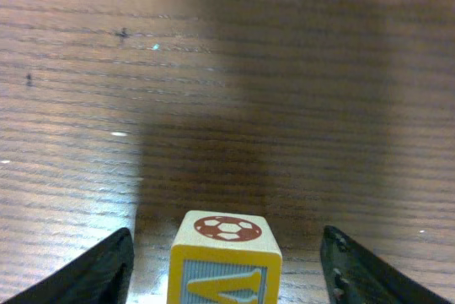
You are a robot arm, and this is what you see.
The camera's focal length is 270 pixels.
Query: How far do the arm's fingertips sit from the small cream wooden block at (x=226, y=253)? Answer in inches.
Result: 1.0 inches.
